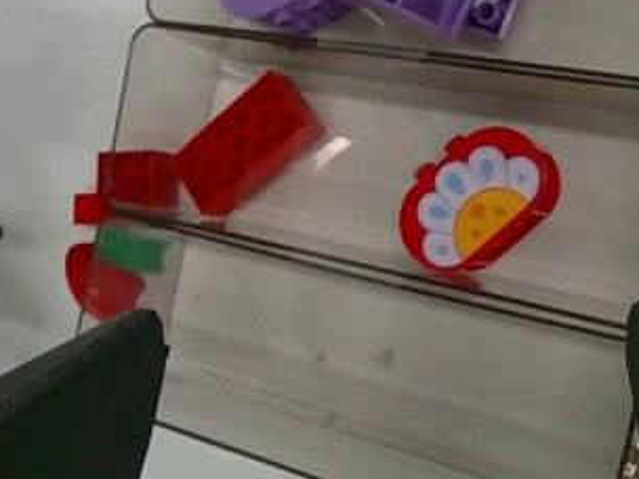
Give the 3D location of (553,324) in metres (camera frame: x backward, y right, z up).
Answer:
(-0.324, 0.094, -0.034)

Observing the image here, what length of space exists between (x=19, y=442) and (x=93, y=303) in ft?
0.982

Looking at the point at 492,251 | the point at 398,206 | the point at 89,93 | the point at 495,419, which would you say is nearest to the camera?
the point at 492,251

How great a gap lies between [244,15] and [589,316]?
19.2 cm

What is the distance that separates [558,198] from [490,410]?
9.1 centimetres

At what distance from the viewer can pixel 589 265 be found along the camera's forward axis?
12.66 inches

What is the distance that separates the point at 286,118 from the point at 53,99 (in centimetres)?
15.2

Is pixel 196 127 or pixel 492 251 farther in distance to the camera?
pixel 196 127

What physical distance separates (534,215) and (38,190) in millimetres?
268

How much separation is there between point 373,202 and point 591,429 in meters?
0.132

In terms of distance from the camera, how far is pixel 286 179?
0.385 meters

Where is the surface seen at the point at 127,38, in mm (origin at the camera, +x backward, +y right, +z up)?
(-431, -96, 102)

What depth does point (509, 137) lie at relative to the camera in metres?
0.305

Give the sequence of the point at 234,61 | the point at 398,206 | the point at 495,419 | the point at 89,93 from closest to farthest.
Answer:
the point at 495,419 → the point at 398,206 → the point at 234,61 → the point at 89,93

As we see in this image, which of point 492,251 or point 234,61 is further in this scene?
point 234,61

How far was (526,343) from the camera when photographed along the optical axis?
33.2 cm

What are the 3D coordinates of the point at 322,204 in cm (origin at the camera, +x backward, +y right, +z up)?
(-37.7, 0.2, 1.6)

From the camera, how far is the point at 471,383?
1.121 feet

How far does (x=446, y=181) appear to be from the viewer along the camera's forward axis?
316 mm

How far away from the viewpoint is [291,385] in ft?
1.245

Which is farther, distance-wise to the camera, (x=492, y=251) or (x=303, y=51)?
(x=303, y=51)

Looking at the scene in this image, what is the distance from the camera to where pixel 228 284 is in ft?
1.304

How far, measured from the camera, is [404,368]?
0.356 metres
